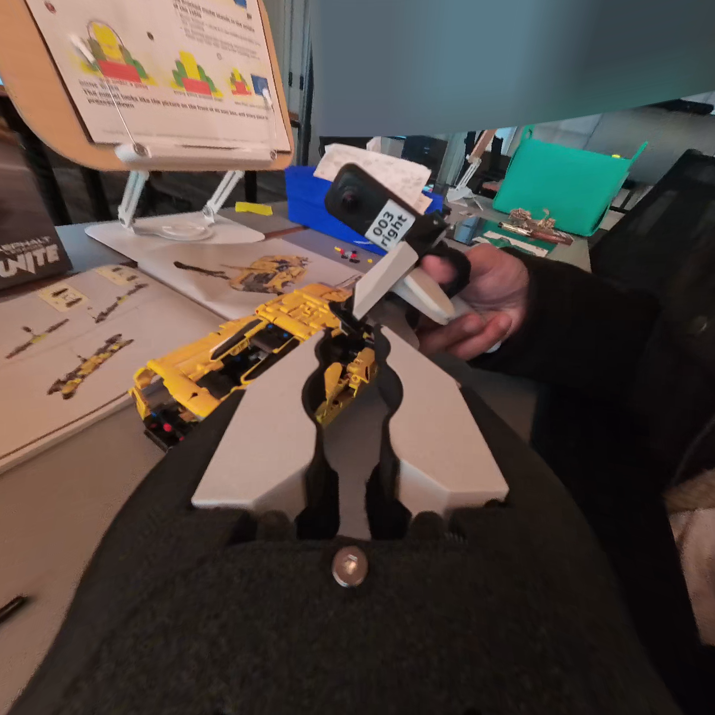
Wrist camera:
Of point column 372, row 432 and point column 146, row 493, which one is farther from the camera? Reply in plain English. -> Farther: point column 372, row 432
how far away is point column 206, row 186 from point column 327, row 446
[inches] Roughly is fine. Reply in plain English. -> 143 inches
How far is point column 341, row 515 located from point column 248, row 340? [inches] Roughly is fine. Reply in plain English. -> Around 6 inches, point to point.
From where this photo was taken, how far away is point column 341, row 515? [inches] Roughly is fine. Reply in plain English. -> Maybe 8 inches.
